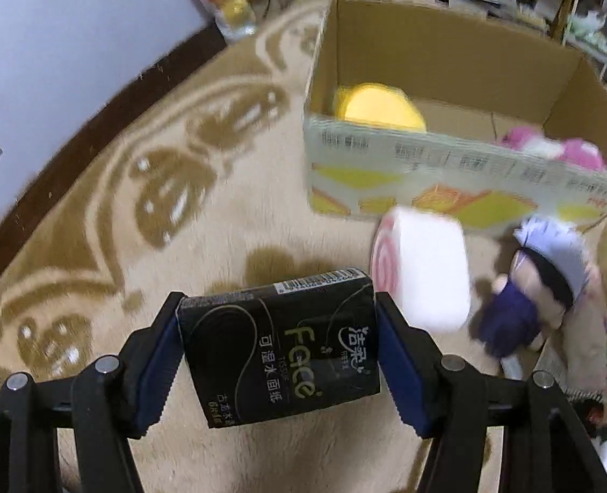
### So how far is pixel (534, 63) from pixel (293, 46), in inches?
12.0 inches

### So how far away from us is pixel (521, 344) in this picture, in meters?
0.197 meters

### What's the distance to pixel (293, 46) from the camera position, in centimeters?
38.5 centimeters

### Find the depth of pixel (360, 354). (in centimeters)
10.7 centimeters

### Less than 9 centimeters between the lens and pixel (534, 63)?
no

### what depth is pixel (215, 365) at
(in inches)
4.0 inches

